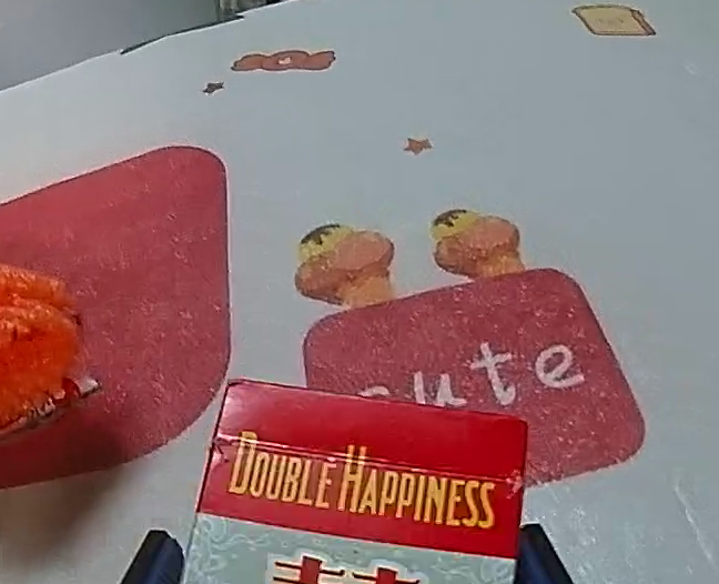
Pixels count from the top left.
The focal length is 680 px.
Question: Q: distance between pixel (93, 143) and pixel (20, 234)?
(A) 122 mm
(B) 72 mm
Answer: B

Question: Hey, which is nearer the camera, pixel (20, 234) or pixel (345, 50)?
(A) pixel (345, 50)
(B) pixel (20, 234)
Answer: B

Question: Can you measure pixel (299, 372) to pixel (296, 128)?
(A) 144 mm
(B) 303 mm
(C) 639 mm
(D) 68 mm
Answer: A

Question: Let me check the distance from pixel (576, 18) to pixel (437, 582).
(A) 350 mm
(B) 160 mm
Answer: A

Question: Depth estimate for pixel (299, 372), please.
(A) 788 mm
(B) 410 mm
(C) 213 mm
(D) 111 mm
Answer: C

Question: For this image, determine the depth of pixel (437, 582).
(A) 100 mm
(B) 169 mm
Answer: A

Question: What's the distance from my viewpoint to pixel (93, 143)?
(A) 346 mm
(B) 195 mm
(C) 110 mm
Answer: A

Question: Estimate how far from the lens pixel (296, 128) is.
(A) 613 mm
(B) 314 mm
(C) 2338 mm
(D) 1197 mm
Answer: B

